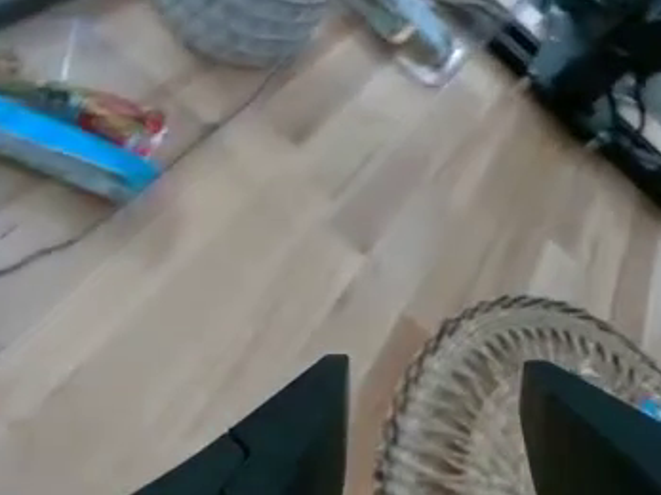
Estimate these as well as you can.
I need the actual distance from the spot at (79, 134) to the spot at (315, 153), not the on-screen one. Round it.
around 7 inches

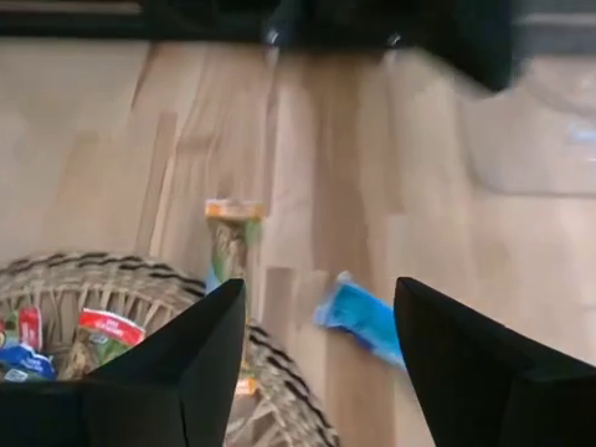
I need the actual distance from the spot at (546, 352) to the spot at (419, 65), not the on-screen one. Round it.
around 15 inches

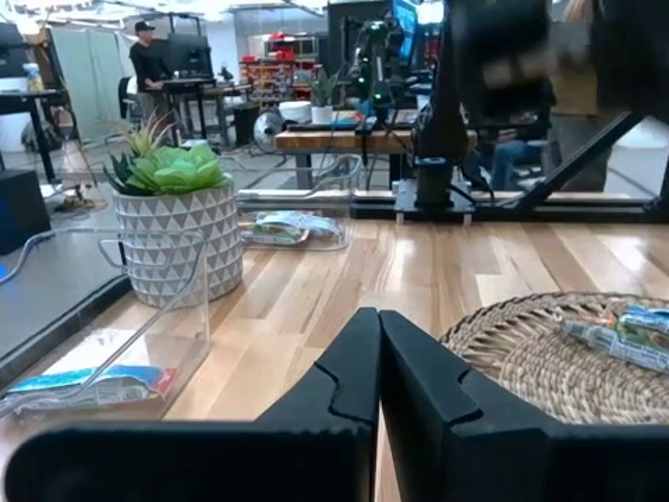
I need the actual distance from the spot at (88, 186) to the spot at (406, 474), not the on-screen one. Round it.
around 210 inches

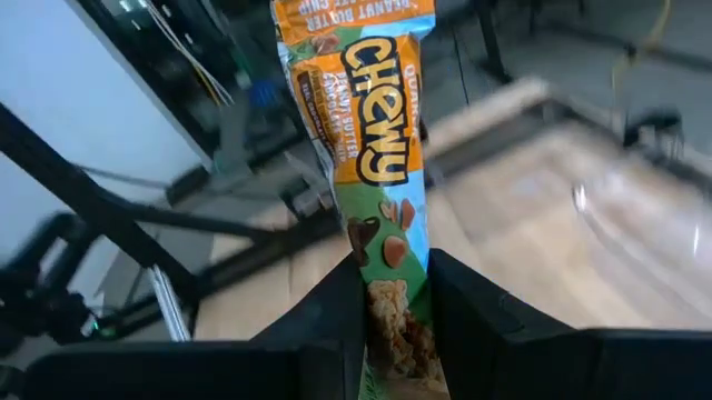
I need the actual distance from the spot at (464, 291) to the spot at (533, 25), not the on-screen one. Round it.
around 141 inches

